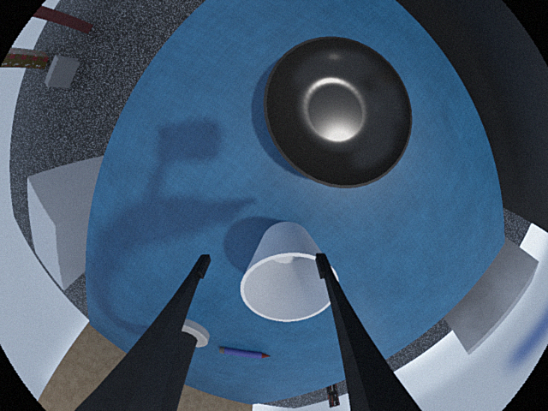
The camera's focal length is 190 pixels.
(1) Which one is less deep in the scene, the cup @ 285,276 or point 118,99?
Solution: the cup @ 285,276
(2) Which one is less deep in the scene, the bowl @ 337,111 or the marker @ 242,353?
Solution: the bowl
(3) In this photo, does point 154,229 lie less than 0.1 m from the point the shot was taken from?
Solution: nope
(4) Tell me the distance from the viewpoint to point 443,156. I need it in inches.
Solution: about 7.8 in
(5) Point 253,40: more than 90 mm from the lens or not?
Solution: yep
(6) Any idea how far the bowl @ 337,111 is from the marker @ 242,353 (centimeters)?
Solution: about 47.6 cm
